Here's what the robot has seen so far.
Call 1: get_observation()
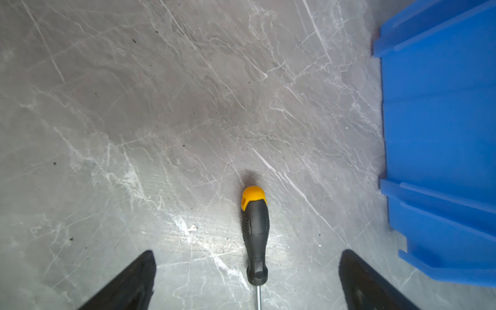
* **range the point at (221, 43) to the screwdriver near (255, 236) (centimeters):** 16.5
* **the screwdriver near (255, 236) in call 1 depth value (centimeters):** 16.9
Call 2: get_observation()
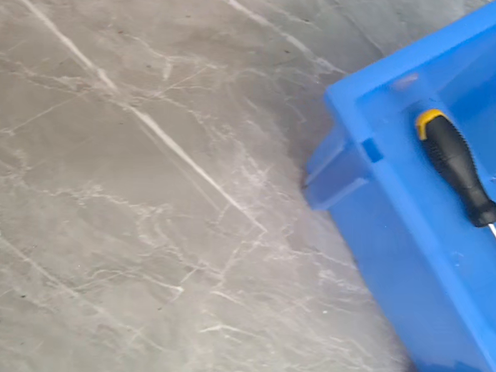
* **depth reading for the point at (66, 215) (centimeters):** 28.9
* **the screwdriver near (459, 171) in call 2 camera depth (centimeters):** 30.4
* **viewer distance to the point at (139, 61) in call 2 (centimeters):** 32.0
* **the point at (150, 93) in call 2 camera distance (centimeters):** 31.5
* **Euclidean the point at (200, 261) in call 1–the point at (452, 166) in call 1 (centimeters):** 22.3
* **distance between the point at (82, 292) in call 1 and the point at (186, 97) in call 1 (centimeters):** 18.6
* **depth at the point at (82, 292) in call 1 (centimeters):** 17.2
